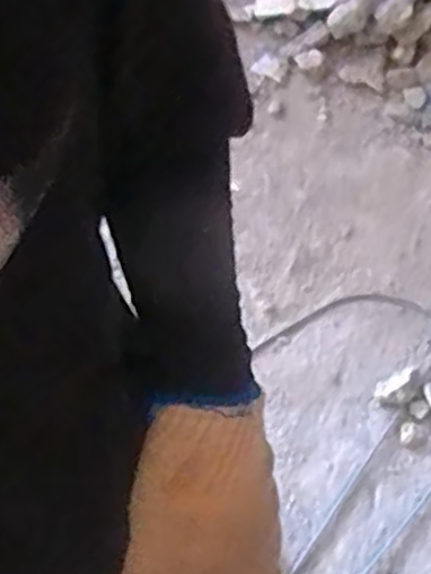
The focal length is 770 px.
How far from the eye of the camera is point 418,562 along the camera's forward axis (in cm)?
139.9

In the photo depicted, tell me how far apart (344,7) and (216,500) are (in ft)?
5.470

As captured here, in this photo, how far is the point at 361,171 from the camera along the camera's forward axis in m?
1.791

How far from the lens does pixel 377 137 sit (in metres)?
1.838

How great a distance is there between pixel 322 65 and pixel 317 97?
0.286ft

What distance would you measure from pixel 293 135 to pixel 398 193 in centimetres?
27.5

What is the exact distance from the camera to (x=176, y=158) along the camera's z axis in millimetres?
418

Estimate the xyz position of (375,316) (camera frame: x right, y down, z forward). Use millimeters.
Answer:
(332, 64, 1622)

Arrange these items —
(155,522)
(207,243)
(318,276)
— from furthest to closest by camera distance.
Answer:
(318,276) → (207,243) → (155,522)

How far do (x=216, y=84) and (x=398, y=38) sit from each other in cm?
160.1

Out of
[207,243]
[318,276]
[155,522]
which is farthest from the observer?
[318,276]

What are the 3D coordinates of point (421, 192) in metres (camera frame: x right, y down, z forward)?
(0.459, -0.208, 1.765)

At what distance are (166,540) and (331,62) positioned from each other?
1694mm

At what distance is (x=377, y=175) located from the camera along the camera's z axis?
5.886ft

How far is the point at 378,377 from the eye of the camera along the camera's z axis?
155.0 cm

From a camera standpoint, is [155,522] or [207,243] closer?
[155,522]

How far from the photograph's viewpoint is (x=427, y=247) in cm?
170.6

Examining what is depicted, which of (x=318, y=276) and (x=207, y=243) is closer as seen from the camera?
(x=207, y=243)

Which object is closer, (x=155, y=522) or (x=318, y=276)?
(x=155, y=522)

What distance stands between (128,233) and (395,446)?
117.5 centimetres

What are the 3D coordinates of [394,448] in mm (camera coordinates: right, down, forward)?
(347, 316, 1488)

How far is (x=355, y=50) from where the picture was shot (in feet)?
6.203

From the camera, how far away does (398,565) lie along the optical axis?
139.8cm
